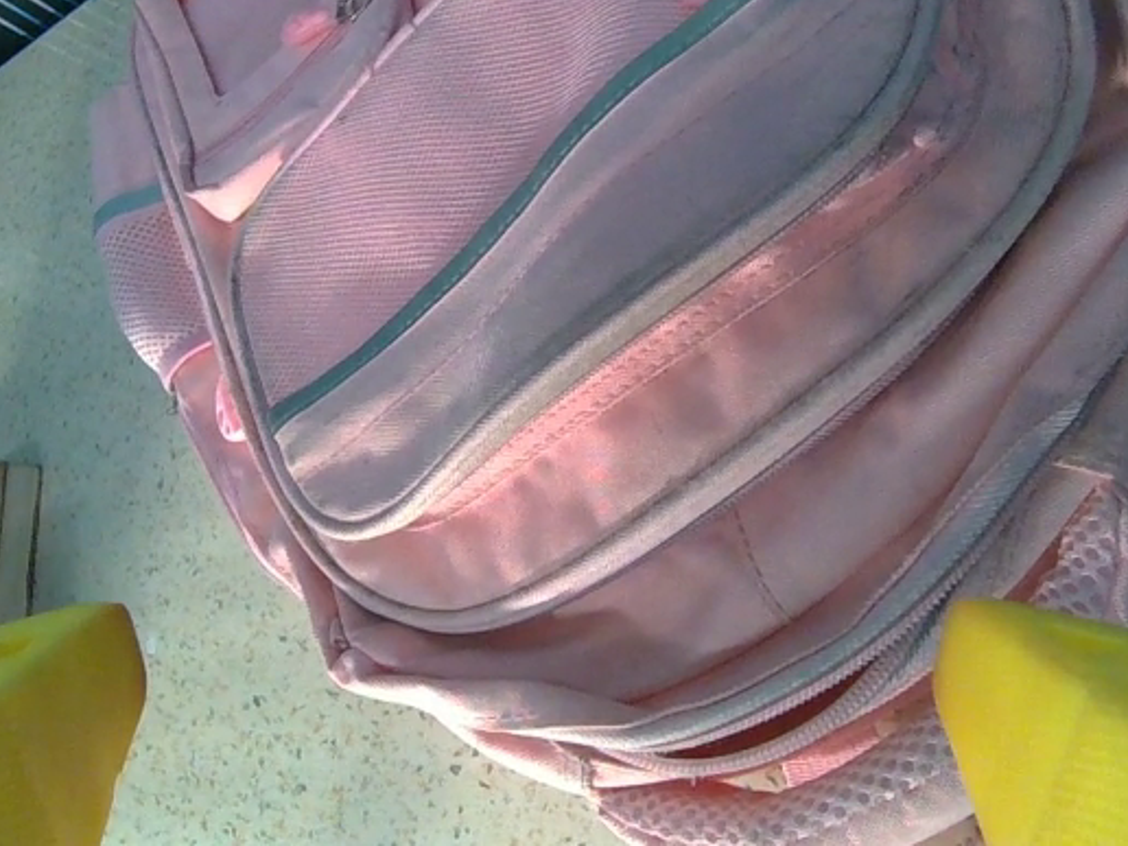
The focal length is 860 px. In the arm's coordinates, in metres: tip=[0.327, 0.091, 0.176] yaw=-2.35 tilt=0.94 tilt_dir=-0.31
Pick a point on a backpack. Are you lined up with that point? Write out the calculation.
Backpack: at (659, 217)
Spot straight below the gripper: (797, 643)
Offset right in the picture ~ -0.009 m
Offset up in the picture ~ 0.083 m
Picture right, in the arm's axes = (cos(yaw), sin(yaw)) = (cos(-2.35), sin(-2.35)) = (-0.703, -0.711)
Picture up, in the arm's axes = (-sin(yaw), cos(yaw)) = (0.711, -0.703)
Move = offset right * picture right + offset up * picture up = -0.009 * (-0.703, -0.711) + 0.083 * (0.711, -0.703) = (0.065, -0.052) m
Goal = tip + move = (0.327, 0.091) + (0.065, -0.052) = (0.392, 0.039) m
Distance to move = sqrt(0.065**2 + (-0.052)**2) = 0.083 m
Lined up (within 0.02 m)? 0.083 >= 0.02, so no
